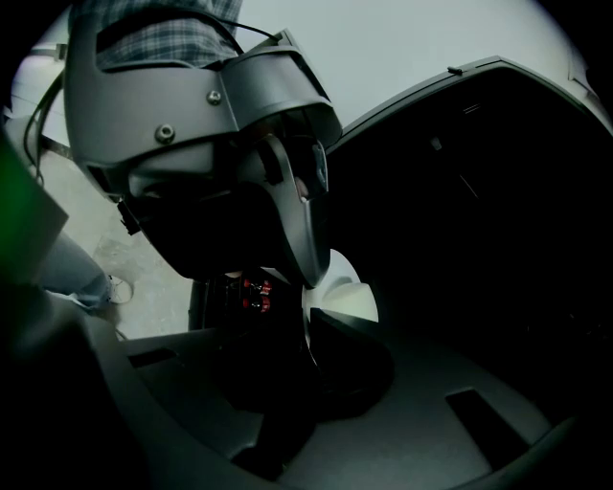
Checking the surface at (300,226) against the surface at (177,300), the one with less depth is the surface at (300,226).
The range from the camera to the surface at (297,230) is 91mm.
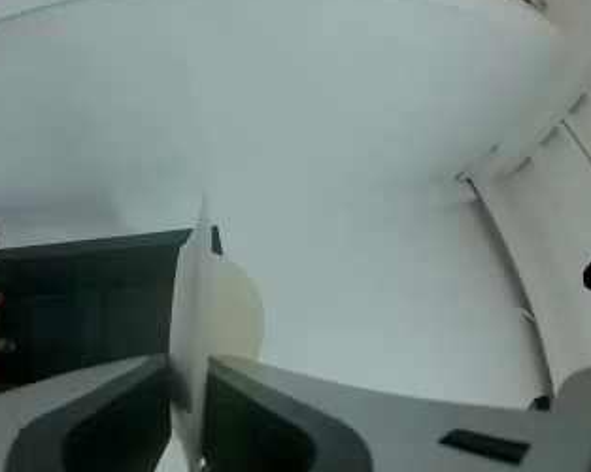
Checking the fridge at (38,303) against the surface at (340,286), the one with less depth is the fridge at (38,303).
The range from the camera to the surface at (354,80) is 828mm.
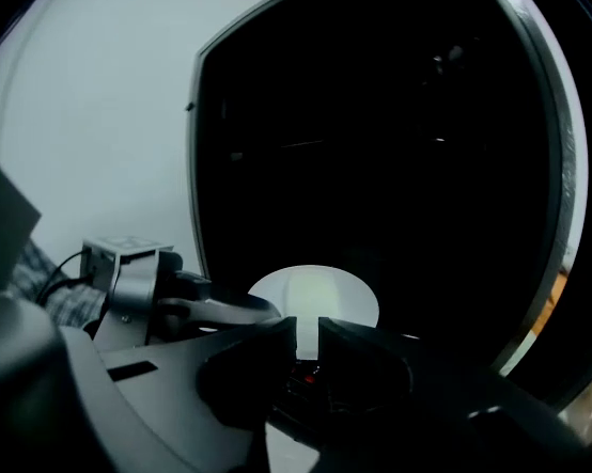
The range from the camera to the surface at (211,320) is 102mm.
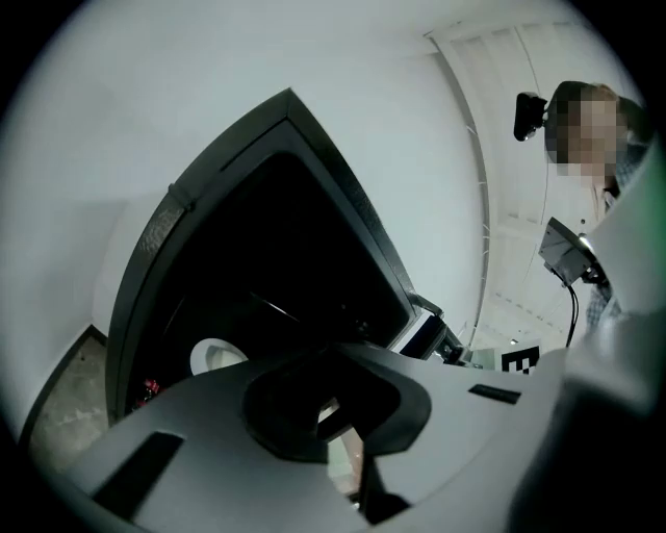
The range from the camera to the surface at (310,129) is 92mm.
